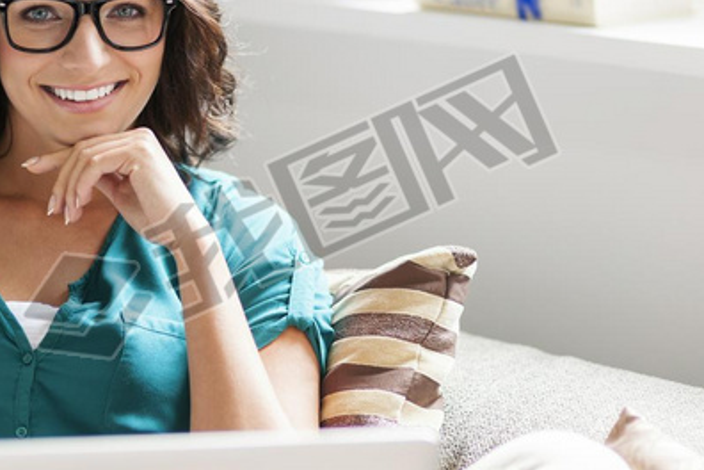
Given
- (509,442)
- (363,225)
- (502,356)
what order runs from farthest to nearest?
(363,225) > (502,356) > (509,442)

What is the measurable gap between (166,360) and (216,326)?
9 centimetres

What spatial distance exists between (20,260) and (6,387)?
15 centimetres

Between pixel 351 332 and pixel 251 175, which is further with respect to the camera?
pixel 251 175

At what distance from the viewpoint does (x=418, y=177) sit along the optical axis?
2231 millimetres

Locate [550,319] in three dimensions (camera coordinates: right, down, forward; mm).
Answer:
(272, 116, 2174)

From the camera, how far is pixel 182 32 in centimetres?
174

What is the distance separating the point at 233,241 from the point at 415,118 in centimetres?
58

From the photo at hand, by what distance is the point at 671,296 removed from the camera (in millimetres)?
2046

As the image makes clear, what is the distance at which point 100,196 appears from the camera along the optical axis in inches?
68.6

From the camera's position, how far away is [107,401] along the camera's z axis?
161cm

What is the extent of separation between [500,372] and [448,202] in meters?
0.47

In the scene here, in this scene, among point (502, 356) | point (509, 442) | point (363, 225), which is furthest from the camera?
point (363, 225)

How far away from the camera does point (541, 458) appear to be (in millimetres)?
1444

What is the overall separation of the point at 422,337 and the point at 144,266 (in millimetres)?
312

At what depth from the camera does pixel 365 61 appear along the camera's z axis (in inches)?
91.0

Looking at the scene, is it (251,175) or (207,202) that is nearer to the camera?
(207,202)

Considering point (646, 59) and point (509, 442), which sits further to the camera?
point (646, 59)

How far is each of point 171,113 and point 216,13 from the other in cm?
13

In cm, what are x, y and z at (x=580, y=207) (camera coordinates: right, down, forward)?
(30, -4, 211)

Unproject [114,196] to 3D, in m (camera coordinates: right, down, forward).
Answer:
(-0.25, -0.04, 1.65)

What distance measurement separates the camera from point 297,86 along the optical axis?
2406mm

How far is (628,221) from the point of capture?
207 cm
